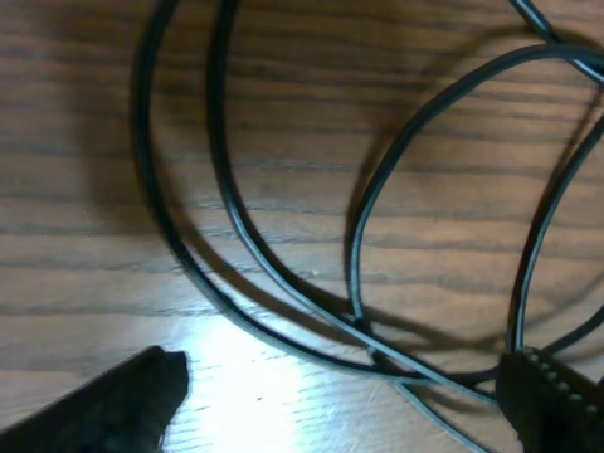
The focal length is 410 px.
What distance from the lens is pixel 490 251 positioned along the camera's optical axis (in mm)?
150

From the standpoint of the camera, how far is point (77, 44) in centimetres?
11.0

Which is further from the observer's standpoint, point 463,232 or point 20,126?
point 463,232

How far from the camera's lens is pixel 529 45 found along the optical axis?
0.13 meters

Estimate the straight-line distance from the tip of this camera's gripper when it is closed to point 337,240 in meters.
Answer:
0.05

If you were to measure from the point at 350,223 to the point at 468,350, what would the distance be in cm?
7.7

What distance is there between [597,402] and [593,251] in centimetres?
12.1

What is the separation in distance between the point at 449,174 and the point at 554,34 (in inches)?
2.30

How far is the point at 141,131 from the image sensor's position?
0.12 m

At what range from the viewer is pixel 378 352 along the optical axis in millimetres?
153

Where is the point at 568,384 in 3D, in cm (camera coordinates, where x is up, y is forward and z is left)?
(-3.0, 7.2, -5.0)

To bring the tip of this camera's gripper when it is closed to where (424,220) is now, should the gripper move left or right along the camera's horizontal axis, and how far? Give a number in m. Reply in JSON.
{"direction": "right", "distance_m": 0.035}

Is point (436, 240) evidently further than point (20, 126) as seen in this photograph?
Yes

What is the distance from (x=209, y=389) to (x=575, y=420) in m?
0.11

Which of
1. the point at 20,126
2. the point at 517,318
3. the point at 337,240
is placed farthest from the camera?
the point at 517,318

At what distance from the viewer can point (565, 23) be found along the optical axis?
131 millimetres

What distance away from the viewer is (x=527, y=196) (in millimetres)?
147

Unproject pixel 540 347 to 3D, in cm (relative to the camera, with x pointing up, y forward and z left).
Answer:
(-5.3, 16.9, -10.5)

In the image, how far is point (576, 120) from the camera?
0.465 ft

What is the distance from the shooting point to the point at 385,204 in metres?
0.14

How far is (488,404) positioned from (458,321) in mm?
48

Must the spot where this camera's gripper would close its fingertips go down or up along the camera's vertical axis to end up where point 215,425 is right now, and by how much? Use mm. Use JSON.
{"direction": "down", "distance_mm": 37}

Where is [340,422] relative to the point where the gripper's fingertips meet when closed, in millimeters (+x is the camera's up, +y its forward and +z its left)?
(-43, 64, -6)

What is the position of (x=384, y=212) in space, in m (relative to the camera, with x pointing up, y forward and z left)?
(0.005, 0.138, -0.028)

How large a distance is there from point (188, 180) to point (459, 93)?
3.48 inches

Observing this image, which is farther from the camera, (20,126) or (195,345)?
(195,345)

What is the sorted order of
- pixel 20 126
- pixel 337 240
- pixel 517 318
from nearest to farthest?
pixel 20 126 < pixel 337 240 < pixel 517 318
